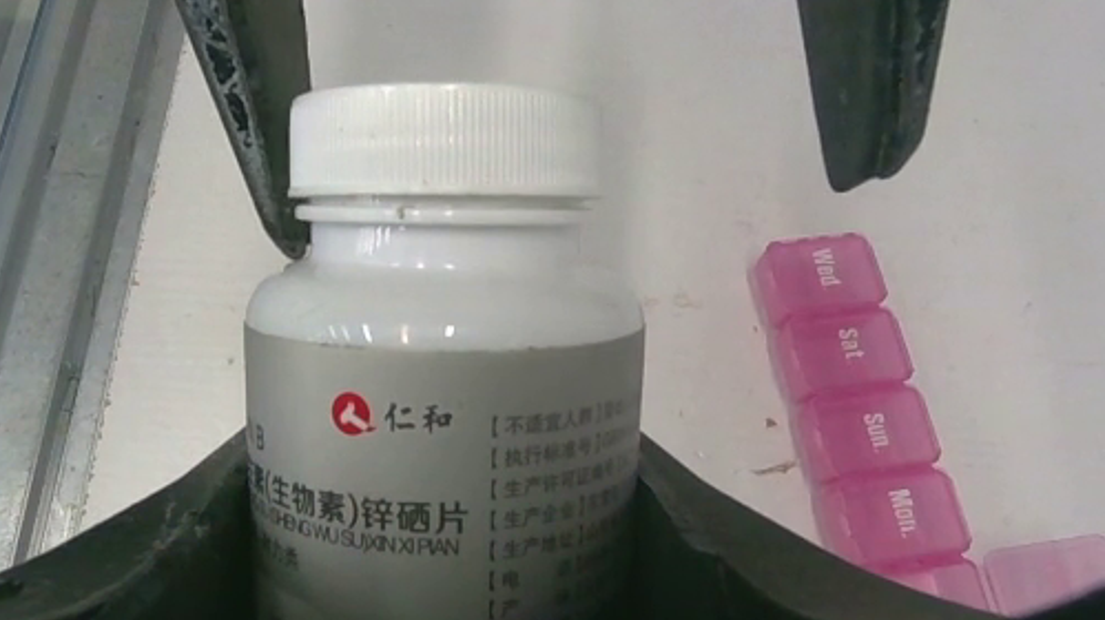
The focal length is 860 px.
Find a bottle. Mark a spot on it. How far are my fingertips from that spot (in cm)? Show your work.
Where the fingertips would meet: at (444, 434), depth ≈ 14.9 cm
Bottle: at (446, 368), depth ≈ 8.9 cm
Forward = object depth - fingertip depth = 8.9 - 14.9 = -6.0 cm
Right of the fingertips ≈ 0.1 cm
Down from the fingertips ≈ -1.4 cm
Straight-line distance = √(forward² + right² + down²) = √((-6.0)² + 0.1² + (-1.4)²) = 6.2 cm
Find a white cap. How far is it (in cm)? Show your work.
Location: (452, 138)
Opposite edges: (291, 139), (596, 142)
Span in pixels = √((596 - 291)² + (142 - 139)²) = 305 px
Real span ≈ 3.5 cm
Depth = focal length × real span / span in pixels = 860 × 3.5 / 305 = 9.9 cm
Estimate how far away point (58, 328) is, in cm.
30.5
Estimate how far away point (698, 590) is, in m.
0.084
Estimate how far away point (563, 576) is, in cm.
9.7
